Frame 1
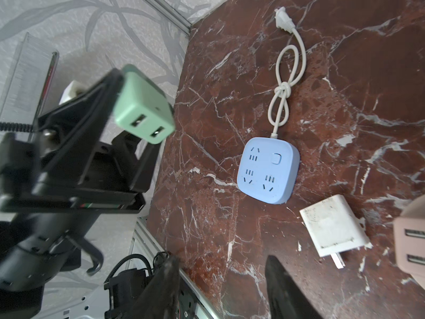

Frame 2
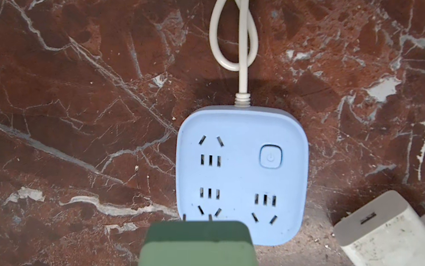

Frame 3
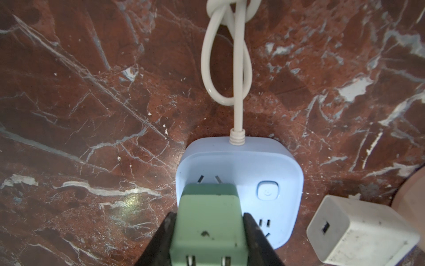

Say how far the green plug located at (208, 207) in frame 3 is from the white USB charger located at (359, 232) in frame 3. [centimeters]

12.8 centimeters or so.

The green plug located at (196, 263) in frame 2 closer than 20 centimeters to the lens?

yes

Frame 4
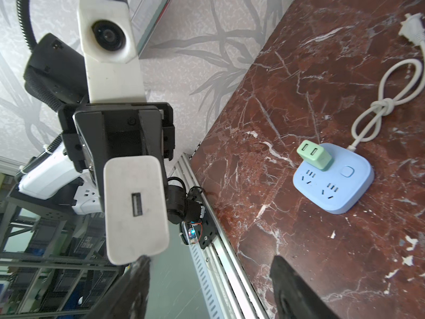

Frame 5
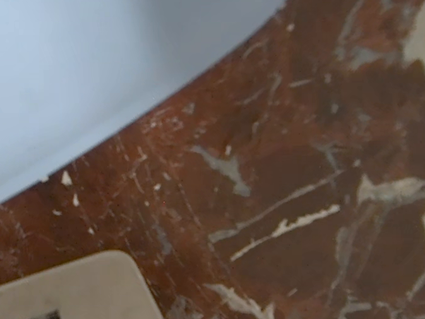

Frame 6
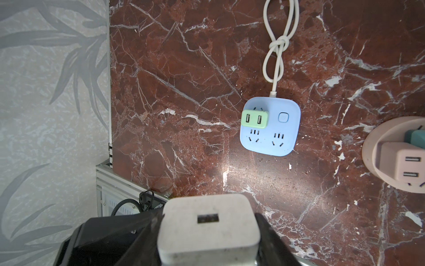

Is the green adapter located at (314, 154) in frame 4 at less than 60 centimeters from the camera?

yes

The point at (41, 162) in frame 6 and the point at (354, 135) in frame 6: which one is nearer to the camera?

The point at (354, 135) in frame 6, by the look of it.

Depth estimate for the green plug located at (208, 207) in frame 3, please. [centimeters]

9.1 centimeters, roughly.

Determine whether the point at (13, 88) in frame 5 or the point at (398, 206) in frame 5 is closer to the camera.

The point at (13, 88) in frame 5 is in front.

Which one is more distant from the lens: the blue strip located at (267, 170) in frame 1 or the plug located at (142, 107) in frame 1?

The blue strip is the more distant one.

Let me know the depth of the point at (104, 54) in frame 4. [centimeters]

Roughly 13.3 centimeters.

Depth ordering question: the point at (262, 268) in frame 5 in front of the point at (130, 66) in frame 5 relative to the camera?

no

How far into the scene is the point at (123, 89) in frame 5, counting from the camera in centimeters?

Close to 6.3 centimeters.

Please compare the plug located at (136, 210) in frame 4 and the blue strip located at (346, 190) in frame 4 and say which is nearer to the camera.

The plug is the nearer one.

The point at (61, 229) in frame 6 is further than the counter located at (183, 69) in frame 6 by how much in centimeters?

That's about 14.1 centimeters.

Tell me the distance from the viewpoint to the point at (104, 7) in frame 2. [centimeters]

Looks like 24.1 centimeters.

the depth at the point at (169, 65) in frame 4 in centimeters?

Depth: 64.0 centimeters.

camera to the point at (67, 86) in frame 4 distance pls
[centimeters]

Roughly 19.5 centimeters.

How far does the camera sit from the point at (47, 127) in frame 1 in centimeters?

Its depth is about 13.9 centimeters.

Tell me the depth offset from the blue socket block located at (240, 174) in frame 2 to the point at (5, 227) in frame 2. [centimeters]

The point at (5, 227) in frame 2 is 8.9 centimeters farther back.

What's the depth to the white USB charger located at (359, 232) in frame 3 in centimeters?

Looks like 11.9 centimeters.

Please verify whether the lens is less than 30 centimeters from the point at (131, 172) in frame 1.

yes

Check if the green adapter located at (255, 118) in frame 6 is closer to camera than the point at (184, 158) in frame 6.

yes

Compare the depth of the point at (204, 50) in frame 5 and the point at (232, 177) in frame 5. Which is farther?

The point at (232, 177) in frame 5, by depth.

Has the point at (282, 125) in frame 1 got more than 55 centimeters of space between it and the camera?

no

